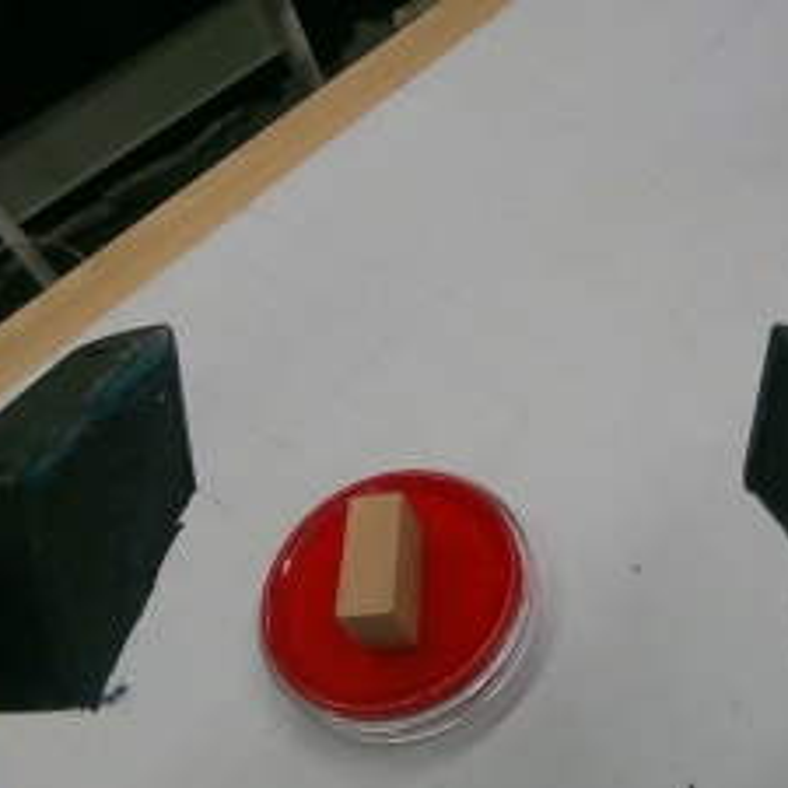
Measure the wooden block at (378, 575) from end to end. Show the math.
Actual size ≈ 4.0 cm
Edge pixels: (378, 495), (378, 649)
Size in the image = 649 - 495 = 154 px
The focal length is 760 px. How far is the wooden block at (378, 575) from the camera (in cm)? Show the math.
Distance from the camera = focal length · actual size / size in the image = 760 · 4.0 / 154 = 19.7 cm
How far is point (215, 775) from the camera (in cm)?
20.7
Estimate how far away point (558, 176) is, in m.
0.338
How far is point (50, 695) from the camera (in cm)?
7.4
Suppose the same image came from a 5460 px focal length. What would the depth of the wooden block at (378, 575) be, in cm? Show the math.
Distance from the camera = focal length · actual size / size in the image = 5460 · 4.0 / 154 = 141.8 cm
